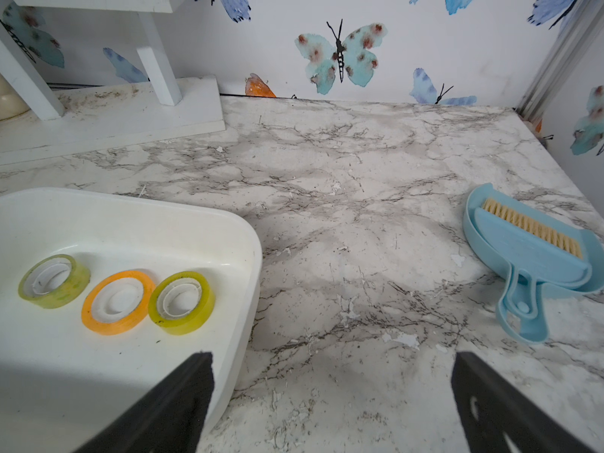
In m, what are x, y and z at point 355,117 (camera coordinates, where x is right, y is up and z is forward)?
(0.091, 0.171, 0.416)

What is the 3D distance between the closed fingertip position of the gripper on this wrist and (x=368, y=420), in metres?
0.13

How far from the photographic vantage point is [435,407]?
0.19m

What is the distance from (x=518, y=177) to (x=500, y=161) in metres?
0.03

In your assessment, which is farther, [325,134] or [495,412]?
[325,134]

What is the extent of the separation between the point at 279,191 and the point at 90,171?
243mm

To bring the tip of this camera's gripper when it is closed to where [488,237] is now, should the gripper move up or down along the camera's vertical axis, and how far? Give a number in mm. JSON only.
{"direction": "up", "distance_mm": 39}

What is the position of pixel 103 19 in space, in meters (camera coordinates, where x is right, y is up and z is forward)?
(-0.306, 0.302, 0.425)

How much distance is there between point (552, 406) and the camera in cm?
18.2

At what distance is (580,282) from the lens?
216 mm

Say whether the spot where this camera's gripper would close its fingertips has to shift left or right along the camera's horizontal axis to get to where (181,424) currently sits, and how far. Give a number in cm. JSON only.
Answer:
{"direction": "left", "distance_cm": 4.7}

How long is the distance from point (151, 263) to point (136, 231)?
0.105 ft

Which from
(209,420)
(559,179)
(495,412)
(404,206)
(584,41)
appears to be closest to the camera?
(495,412)

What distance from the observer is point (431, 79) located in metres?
0.44

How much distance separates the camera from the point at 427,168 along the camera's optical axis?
343mm

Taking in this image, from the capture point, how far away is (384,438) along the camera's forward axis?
179 millimetres

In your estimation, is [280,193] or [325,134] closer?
[280,193]

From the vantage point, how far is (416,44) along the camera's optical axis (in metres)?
0.41

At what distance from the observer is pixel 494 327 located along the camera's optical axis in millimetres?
217

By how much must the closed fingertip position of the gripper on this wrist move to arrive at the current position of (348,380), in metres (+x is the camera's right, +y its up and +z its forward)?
(0.028, -0.064, 0.105)

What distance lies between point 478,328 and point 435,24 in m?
0.43

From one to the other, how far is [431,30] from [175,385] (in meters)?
0.52

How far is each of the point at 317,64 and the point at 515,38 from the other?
1.084 ft

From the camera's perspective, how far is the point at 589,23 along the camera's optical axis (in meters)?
0.34

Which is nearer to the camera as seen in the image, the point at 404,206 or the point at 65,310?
the point at 65,310

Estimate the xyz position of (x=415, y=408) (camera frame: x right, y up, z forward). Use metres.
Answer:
(0.088, -0.130, 0.187)

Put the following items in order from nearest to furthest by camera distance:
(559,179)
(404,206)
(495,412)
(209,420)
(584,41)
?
(495,412) → (209,420) → (404,206) → (559,179) → (584,41)
